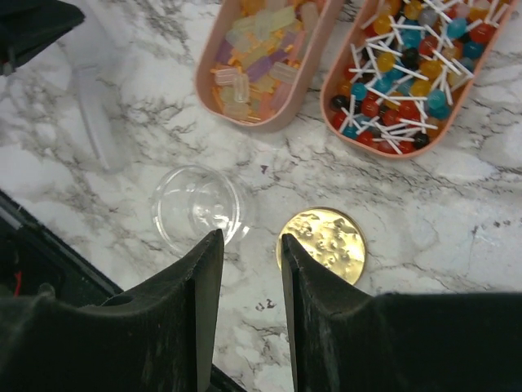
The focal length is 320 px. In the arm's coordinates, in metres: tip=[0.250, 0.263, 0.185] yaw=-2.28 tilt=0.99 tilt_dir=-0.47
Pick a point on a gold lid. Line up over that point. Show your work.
Gold lid: at (332, 238)
Where the gripper would land: (315, 231)
Gap right in the picture ≈ 0.015 m
Gap up in the picture ≈ -0.007 m
Picture right, in the arm's axes = (cos(yaw), sin(yaw)) = (cos(-2.28), sin(-2.28)) = (-0.651, -0.759)
Picture up, in the arm's axes = (-sin(yaw), cos(yaw)) = (0.759, -0.651)
Move = gap right × picture right + gap up × picture up = 0.015 × (-0.651, -0.759) + (-0.007) × (0.759, -0.651) = (-0.015, -0.007) m
New position = tip + move = (0.250, 0.263) + (-0.015, -0.007) = (0.235, 0.256) m
Length of the move = √((-0.015)² + (-0.007)²) = 0.017 m
Already lined up (within 0.02 m)? 0.017 < 0.02, so yes
